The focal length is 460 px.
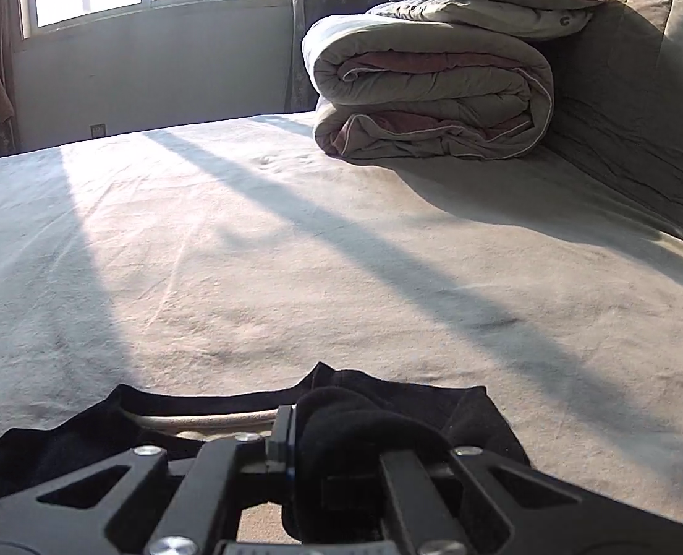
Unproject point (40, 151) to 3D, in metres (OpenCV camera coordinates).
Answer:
(-0.910, -0.403, 1.152)

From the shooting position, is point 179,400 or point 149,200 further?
point 149,200

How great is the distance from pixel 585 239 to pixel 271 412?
0.465 metres

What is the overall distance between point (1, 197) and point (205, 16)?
1.626 meters

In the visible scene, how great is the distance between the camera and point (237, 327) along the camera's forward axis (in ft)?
1.297

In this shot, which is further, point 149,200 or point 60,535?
point 149,200

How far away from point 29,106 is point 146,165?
174.8 cm

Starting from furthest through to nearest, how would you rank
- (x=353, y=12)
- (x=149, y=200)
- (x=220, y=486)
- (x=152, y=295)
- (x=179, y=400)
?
1. (x=353, y=12)
2. (x=149, y=200)
3. (x=152, y=295)
4. (x=179, y=400)
5. (x=220, y=486)

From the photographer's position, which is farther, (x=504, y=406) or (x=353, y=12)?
(x=353, y=12)

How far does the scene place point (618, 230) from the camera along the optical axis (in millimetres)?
562

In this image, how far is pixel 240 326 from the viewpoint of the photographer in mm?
398

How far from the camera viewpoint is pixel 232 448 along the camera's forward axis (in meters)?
0.092

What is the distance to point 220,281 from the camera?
463mm

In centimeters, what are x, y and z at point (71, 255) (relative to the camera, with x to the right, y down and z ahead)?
(-34.9, -3.3, 52.4)

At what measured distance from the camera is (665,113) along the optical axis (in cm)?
62.9

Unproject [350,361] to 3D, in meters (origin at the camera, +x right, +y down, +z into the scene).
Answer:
(0.008, 0.065, 0.356)

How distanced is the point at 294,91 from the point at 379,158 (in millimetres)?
1432

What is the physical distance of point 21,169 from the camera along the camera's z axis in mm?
995

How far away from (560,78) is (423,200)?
552 mm

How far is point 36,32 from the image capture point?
1.778 meters

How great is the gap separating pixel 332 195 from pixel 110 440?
49.3 centimetres

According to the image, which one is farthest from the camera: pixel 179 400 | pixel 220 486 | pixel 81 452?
pixel 179 400

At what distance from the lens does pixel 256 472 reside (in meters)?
0.086
